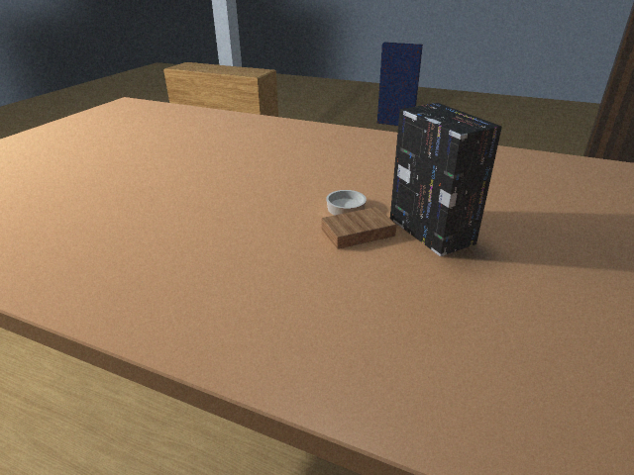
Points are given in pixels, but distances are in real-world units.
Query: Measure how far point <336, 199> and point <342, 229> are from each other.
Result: 4.2 inches.
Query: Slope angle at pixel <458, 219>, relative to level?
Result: 90 degrees.
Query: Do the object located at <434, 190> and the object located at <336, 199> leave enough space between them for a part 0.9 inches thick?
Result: Yep.
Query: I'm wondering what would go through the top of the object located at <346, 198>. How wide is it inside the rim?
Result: 2.0 inches.
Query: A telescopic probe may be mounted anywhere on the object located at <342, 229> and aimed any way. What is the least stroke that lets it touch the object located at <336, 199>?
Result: 0.5 inches.
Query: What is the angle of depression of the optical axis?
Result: 32 degrees.
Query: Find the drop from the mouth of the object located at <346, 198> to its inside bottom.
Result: 0.5 inches.
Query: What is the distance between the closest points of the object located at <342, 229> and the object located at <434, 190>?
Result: 0.6 inches.
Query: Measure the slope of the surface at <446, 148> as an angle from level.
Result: 90 degrees.
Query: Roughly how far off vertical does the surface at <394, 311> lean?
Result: 90 degrees.
